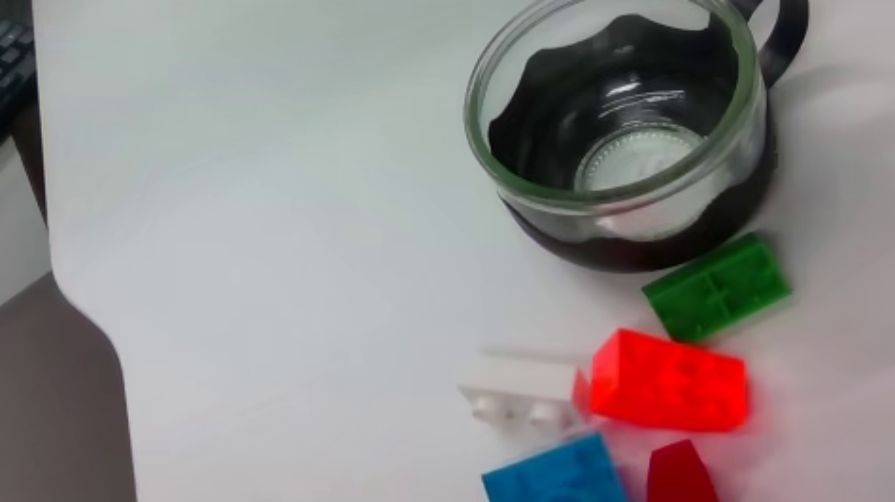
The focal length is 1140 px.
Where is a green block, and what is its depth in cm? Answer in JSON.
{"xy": [733, 282], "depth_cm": 29.1}
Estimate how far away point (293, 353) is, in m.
0.348
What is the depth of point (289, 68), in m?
0.425
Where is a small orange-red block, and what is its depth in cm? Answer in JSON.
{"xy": [650, 380], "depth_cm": 27.6}
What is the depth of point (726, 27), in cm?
29.1
